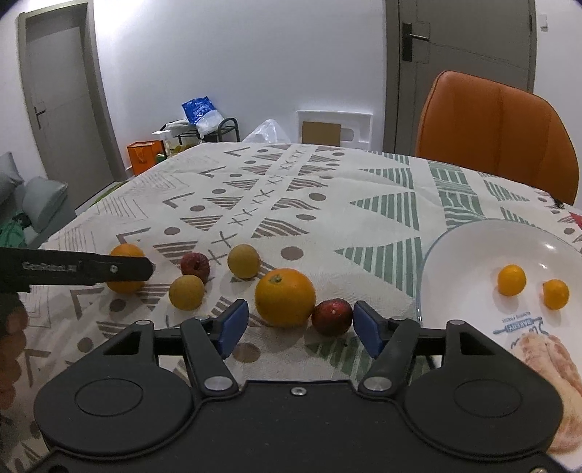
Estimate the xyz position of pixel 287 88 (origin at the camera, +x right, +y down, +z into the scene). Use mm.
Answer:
(-70, -950, 1511)

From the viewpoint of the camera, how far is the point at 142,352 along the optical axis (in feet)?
0.212

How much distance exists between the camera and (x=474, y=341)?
2.82 inches

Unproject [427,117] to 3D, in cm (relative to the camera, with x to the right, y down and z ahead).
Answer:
(27.3, -26.1, 48.8)

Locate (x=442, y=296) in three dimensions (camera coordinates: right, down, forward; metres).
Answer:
(0.090, 0.035, 0.151)

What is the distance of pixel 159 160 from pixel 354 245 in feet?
7.478

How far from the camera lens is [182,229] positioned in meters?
0.259

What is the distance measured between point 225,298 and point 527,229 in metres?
0.263

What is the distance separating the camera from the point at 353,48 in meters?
1.229

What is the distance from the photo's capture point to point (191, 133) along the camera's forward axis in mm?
1793

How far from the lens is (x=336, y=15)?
112.7cm

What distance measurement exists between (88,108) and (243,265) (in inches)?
112.47

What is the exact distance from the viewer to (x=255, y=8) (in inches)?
47.87

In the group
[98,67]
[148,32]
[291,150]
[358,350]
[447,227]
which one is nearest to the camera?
[358,350]

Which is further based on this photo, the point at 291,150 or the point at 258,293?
the point at 291,150

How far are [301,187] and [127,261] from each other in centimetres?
21.0

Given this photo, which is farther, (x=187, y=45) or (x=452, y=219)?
(x=187, y=45)

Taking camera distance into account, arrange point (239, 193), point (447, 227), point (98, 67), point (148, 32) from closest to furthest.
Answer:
point (447, 227), point (239, 193), point (148, 32), point (98, 67)

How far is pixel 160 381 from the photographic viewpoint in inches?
2.06

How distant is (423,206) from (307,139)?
1.462 meters

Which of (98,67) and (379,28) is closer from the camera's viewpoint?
(379,28)

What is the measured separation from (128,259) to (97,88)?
8.931ft

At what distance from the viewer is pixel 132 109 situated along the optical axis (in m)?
2.006
